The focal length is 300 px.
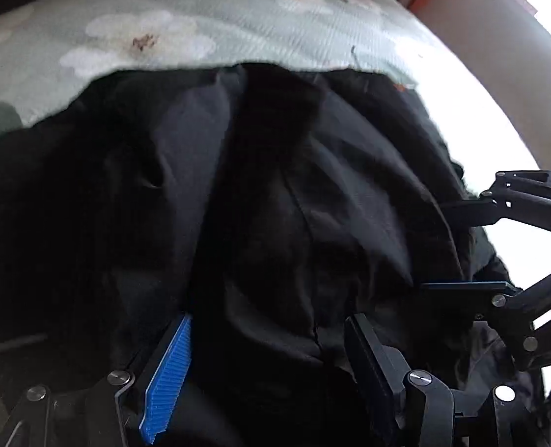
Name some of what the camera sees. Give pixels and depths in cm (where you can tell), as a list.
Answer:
- bed (161,16): 35.2 cm
- dark garment (200,217)

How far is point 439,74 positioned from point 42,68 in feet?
2.606

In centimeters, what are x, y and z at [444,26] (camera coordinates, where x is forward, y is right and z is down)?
(124.4, 93.9, -111.7)

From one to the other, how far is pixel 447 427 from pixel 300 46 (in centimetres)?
48.5

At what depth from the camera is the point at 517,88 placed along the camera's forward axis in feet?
3.463

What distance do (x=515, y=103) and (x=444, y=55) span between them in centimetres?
77.6

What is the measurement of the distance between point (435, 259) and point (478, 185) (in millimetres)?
365

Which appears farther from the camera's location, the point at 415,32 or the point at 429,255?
the point at 415,32

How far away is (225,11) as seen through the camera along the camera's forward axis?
0.406 metres

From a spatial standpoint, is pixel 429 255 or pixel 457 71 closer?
pixel 429 255

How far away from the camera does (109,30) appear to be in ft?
1.006

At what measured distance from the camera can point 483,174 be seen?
17.92 inches

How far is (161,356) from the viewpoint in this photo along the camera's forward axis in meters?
0.081

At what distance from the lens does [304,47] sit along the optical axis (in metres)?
0.418

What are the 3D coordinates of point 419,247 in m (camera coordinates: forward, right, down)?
(0.169, 0.087, 0.014)

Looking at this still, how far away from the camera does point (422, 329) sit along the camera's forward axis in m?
0.161

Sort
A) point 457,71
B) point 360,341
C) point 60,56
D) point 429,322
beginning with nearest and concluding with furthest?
point 360,341 → point 429,322 → point 60,56 → point 457,71

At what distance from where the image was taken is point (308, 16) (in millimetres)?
491
